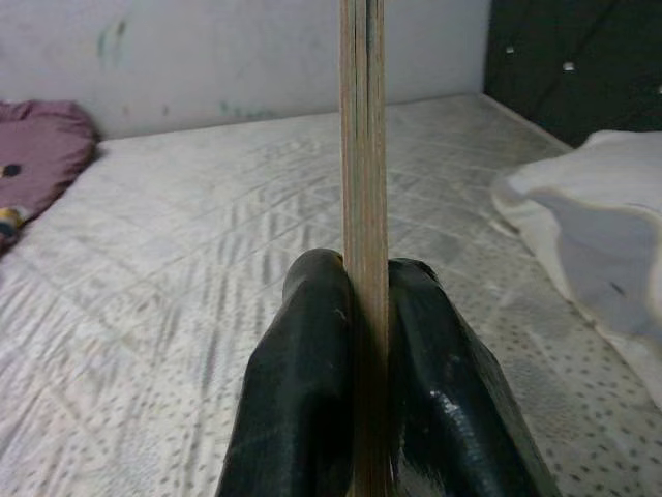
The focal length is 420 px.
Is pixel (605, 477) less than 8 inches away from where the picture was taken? no
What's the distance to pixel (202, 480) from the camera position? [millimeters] It's about 417 millimeters away.
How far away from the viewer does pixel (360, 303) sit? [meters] About 0.079 meters.
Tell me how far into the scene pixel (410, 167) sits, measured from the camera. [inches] It's 38.2 inches away.
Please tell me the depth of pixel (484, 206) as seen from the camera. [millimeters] Somewhere near 806 millimeters.
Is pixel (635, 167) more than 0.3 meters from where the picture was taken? yes
